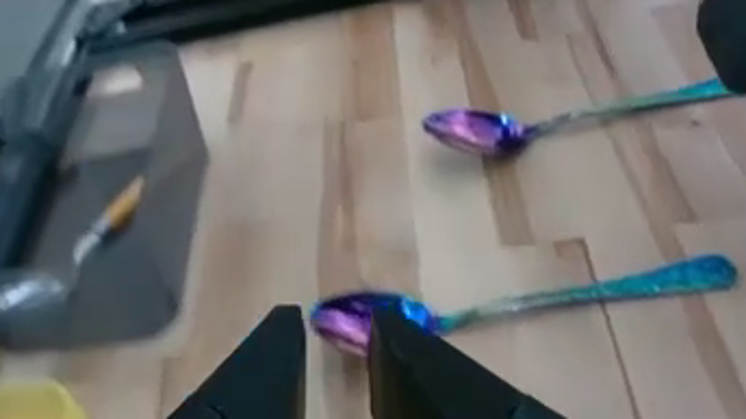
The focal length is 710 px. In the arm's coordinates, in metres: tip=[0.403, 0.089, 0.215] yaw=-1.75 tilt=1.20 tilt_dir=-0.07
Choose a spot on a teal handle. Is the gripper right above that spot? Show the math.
Teal handle: pixel (697, 274)
Where the gripper would land: below the image
Offset right in the image ≈ 0.139 m
Offset up in the image ≈ 0.161 m
Image right, in the arm's axes = (cos(yaw), sin(yaw)) = (cos(-1.75), sin(-1.75)) = (-0.178, -0.984)
Image up, in the arm's axes = (-sin(yaw), cos(yaw)) = (0.984, -0.178)
Move = offset right × image right + offset up × image up = 0.139 × (-0.178, -0.984) + 0.161 × (0.984, -0.178) = (0.134, -0.165) m
Goal = tip + move = (0.403, 0.089) + (0.134, -0.165) = (0.537, -0.076) m
Length of the move = √(0.134² + (-0.165)²) = 0.213 m
Lined up (within 0.02 m)? 0.213 ≥ 0.02, so no
